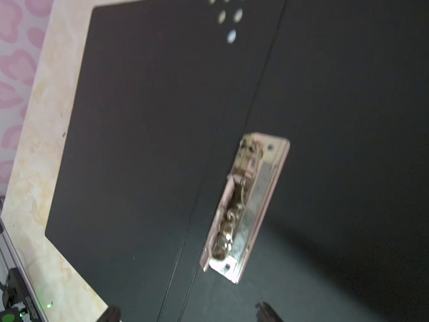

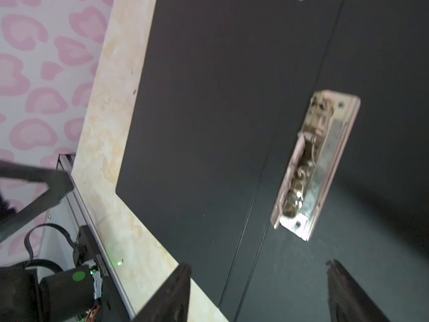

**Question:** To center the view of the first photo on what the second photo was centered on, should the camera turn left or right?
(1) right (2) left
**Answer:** 2

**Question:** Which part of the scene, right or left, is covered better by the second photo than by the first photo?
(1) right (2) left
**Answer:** 2

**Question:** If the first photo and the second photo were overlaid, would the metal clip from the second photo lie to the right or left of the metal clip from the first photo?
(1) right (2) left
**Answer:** 1

